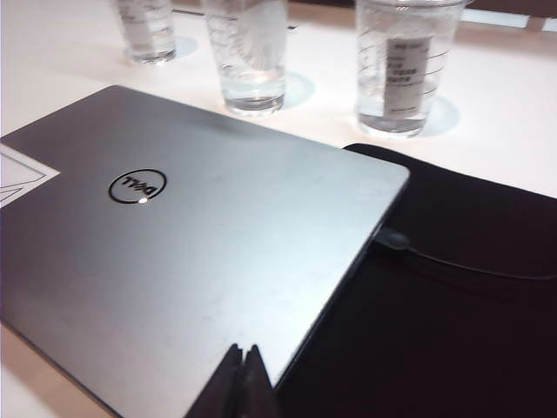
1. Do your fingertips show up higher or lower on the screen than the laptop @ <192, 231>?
lower
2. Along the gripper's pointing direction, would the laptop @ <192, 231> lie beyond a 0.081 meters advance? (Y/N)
Y
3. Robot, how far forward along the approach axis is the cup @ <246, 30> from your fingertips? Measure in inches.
12.3
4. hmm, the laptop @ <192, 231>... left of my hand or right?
left
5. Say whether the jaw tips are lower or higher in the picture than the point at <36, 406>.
higher
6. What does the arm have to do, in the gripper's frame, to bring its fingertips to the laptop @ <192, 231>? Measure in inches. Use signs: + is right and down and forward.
(-2.0, 2.3, 5.5)
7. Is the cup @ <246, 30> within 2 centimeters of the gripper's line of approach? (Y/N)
N
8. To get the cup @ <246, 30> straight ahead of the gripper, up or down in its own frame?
up
